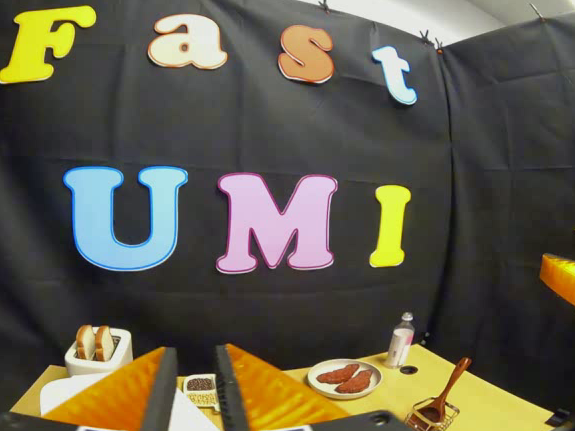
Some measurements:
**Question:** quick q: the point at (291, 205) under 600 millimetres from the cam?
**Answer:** no

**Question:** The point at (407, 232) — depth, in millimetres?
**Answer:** About 1063 millimetres from the camera.

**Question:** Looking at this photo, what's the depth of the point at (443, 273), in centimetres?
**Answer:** The point at (443, 273) sits about 116.9 centimetres away.

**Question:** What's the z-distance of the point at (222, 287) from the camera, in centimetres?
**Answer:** 83.4 centimetres from the camera.

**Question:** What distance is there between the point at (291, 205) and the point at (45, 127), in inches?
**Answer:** ~28.9 inches

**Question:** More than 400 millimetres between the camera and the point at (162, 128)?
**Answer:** yes

